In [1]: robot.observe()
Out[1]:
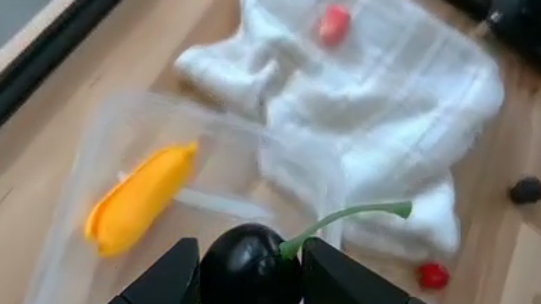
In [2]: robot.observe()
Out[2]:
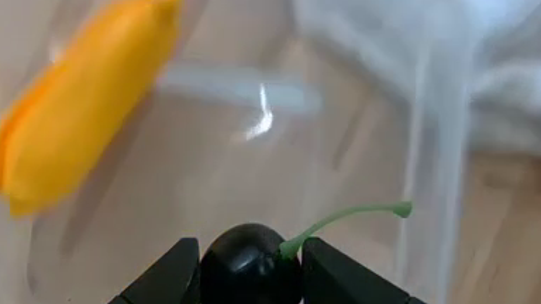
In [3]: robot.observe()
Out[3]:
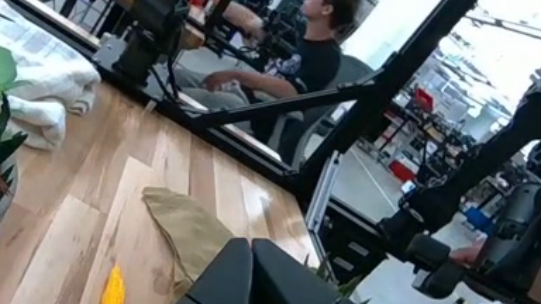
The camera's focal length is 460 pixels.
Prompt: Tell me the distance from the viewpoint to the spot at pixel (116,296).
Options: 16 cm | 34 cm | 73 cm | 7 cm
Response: 34 cm

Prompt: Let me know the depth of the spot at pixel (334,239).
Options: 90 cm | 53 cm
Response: 90 cm

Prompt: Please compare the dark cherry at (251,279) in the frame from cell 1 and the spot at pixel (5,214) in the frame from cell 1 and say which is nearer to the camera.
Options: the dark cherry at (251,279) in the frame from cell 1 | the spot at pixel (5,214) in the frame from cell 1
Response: the dark cherry at (251,279) in the frame from cell 1

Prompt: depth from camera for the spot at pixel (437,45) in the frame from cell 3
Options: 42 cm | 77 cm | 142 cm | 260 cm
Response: 77 cm

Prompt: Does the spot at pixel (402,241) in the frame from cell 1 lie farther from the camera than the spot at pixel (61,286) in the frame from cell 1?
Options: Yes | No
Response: Yes

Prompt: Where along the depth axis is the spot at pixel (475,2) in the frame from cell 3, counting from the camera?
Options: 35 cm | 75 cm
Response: 75 cm

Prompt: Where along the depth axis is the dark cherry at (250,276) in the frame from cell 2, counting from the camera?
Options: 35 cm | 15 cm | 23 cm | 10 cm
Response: 10 cm

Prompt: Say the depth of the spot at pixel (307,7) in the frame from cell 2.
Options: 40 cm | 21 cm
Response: 21 cm

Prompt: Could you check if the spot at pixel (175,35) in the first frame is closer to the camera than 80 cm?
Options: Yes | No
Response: Yes

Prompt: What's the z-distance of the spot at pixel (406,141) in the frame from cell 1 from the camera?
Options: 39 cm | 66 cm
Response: 39 cm

